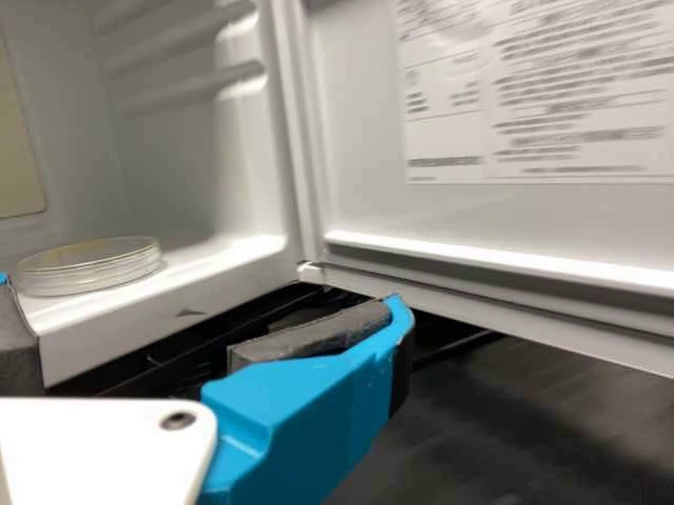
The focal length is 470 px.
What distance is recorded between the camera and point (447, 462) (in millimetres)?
221

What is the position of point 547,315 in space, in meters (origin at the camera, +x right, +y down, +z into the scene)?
(0.105, 0.033, 0.234)

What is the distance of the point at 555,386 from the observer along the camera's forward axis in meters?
0.268

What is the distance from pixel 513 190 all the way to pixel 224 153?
0.864 ft

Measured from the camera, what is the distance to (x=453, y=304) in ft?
0.921

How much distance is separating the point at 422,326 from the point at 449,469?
0.156m

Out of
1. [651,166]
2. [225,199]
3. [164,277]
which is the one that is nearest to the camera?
[651,166]

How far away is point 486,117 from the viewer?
23.1cm

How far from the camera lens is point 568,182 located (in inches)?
8.20

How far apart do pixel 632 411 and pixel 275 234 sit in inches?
10.71

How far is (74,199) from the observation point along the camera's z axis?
1.696ft

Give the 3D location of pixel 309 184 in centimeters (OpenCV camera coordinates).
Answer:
(-1.8, -4.9, 36.6)

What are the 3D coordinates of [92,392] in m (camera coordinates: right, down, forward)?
(-0.145, 0.087, 0.288)

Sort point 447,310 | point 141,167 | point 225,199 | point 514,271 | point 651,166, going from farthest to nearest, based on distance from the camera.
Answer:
point 141,167 → point 225,199 → point 447,310 → point 514,271 → point 651,166

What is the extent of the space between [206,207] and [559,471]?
1.179 feet

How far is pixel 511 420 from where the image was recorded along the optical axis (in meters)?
0.244

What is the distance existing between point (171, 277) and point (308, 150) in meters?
0.136

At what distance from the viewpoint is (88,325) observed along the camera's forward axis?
0.281 metres

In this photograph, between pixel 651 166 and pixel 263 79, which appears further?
pixel 263 79

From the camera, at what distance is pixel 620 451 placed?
212 millimetres

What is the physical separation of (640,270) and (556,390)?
99 millimetres

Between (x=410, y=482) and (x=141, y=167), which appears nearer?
(x=410, y=482)

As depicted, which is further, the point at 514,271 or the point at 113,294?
the point at 113,294
